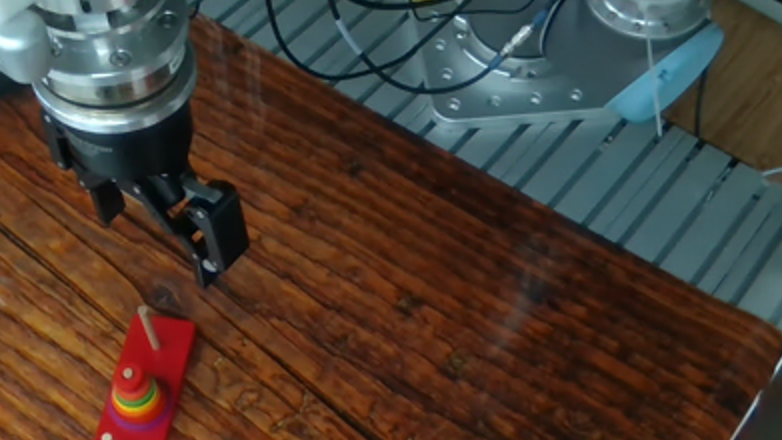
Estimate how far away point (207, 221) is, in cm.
54.4
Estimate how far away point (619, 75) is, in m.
0.874
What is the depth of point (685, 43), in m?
0.840
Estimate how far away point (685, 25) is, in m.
0.823
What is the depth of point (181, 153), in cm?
53.8
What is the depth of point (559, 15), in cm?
89.9
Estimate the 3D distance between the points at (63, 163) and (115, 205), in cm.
5.0
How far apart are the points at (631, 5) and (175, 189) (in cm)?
48.8
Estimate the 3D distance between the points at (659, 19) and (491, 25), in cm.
20.6
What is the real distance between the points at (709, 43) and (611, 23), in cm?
9.5
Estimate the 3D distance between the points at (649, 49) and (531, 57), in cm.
17.1
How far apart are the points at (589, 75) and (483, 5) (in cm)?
14.6
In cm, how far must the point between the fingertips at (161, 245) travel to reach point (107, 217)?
4.4
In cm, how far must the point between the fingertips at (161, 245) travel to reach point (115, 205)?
4.5
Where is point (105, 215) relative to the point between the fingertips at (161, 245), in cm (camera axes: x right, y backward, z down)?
-4.0, -0.2, -2.1
